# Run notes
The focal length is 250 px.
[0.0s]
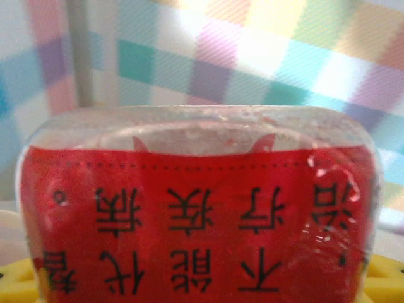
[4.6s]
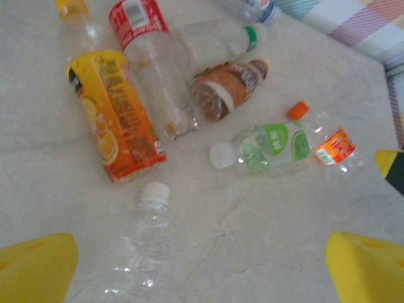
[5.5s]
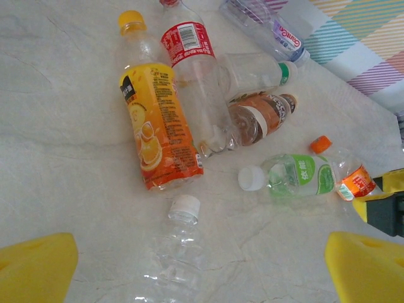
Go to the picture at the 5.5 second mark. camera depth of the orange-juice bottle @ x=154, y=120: 24.3 cm
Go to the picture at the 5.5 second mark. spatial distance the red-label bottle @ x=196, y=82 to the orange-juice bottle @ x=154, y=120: 8.0 cm
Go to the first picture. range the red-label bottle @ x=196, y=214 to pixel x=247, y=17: 50.2 cm
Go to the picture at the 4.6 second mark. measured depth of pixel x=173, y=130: 27.3 cm
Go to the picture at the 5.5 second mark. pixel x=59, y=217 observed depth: 22.8 cm
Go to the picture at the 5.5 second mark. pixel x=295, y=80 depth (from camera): 47.7 cm
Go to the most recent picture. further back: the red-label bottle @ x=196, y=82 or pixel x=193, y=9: Pixel x=193, y=9
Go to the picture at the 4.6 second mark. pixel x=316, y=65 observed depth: 50.1 cm
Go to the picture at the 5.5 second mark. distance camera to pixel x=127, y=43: 28.5 cm
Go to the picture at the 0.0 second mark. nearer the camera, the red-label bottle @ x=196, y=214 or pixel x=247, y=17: The red-label bottle @ x=196, y=214
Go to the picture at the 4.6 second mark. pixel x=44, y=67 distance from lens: 26.9 cm
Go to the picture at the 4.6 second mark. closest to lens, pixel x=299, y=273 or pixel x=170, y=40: Pixel x=170, y=40
